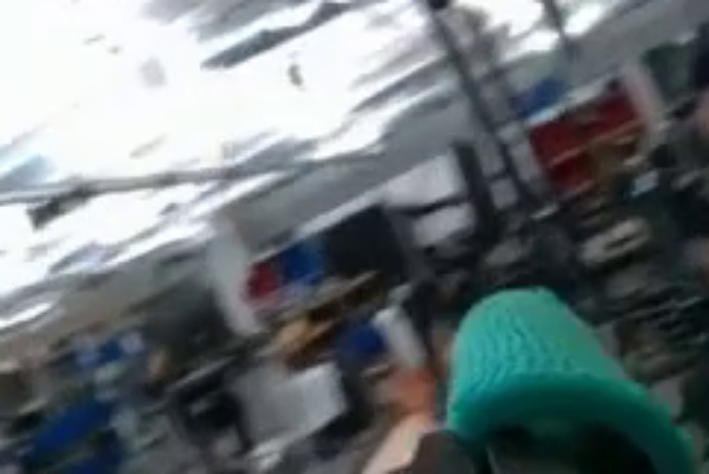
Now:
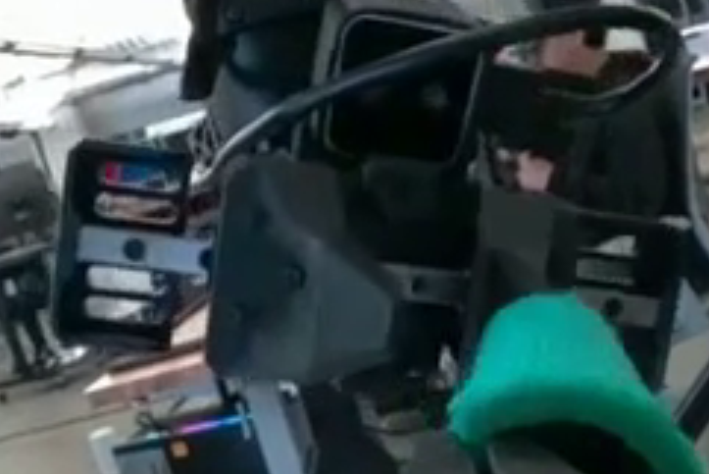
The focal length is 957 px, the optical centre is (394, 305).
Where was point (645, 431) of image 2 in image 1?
on the gripper
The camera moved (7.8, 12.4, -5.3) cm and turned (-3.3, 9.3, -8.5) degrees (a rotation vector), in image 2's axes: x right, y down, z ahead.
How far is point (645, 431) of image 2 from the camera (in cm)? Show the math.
Match in image 1: it moves with the camera, so can't triangulate
Depth ~ 10.1 cm
